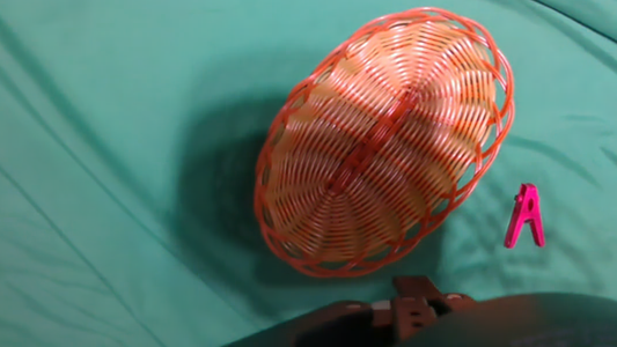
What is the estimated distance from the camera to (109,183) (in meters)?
0.413

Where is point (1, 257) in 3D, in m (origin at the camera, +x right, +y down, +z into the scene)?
(-0.244, 0.067, 0.428)

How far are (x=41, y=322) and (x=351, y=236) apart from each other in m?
0.268

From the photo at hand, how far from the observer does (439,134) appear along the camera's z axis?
40.0 cm

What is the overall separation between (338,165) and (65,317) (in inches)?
10.26

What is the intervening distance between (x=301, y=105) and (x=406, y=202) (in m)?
0.114

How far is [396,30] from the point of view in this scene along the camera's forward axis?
36.4cm

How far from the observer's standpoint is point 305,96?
0.371m

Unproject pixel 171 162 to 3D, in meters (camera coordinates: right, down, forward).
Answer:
(-0.106, -0.009, 0.412)

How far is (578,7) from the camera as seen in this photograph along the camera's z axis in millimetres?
382

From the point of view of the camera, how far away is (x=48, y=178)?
41.1 cm

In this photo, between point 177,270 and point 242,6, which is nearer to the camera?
point 242,6

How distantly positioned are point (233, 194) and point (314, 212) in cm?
6.7

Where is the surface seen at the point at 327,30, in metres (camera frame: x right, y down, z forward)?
(0.014, -0.106, 0.390)

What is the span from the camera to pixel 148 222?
1.387ft

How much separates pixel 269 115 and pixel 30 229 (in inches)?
8.22

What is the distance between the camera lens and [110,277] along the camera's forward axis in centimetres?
43.4

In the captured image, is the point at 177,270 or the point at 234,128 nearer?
the point at 234,128

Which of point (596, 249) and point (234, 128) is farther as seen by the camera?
point (596, 249)

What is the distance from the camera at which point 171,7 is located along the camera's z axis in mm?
384

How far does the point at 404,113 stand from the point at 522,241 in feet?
0.501
